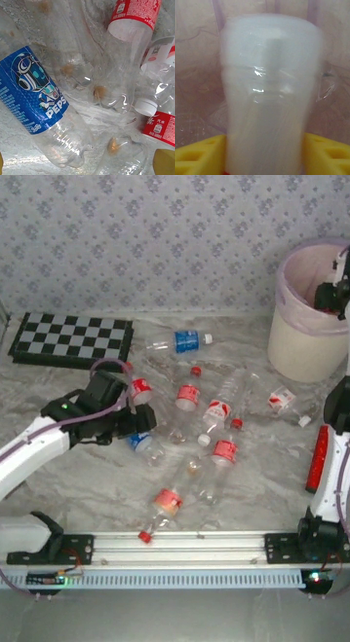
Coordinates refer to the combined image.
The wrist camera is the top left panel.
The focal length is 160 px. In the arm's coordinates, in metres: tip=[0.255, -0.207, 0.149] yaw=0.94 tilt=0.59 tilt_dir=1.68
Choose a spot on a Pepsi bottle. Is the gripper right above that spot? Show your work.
Pepsi bottle: at (29, 98)
Where the gripper would land: (42, 129)
Gap right in the picture ≈ -0.013 m
Gap up in the picture ≈ 0.031 m
Picture right, in the arm's axes = (cos(yaw), sin(yaw)) = (cos(0.94), sin(0.94)) = (0.590, 0.808)
Picture up, in the arm's axes = (-sin(yaw), cos(yaw)) = (-0.808, 0.590)
Move = gap right * picture right + gap up * picture up = -0.013 * (0.590, 0.808) + 0.031 * (-0.808, 0.590) = (-0.033, 0.008) m
Target = tip + move = (0.255, -0.207) + (-0.033, 0.008) = (0.222, -0.199) m
Distance to move = sqrt((-0.033)^2 + 0.008^2) = 0.034 m
Lined up (within 0.02 m)? 0.034 >= 0.02, so no
